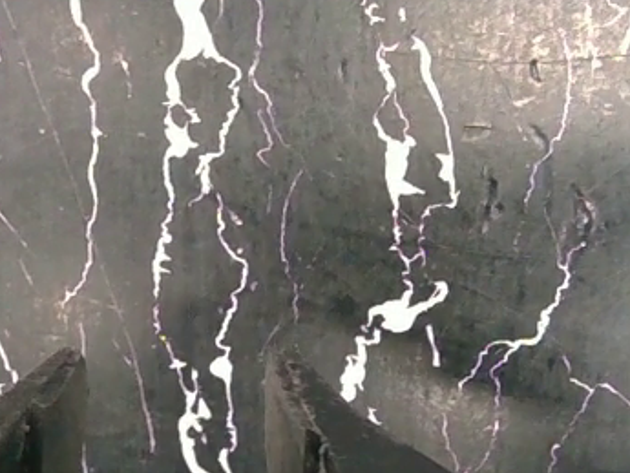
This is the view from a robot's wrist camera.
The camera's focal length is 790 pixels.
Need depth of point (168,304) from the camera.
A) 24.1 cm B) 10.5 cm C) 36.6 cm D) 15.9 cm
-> A
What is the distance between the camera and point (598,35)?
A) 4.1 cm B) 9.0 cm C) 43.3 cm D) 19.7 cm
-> D
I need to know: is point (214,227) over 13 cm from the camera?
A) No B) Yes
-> B
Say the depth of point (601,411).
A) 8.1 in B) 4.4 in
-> A
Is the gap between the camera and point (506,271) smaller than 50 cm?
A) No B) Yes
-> B
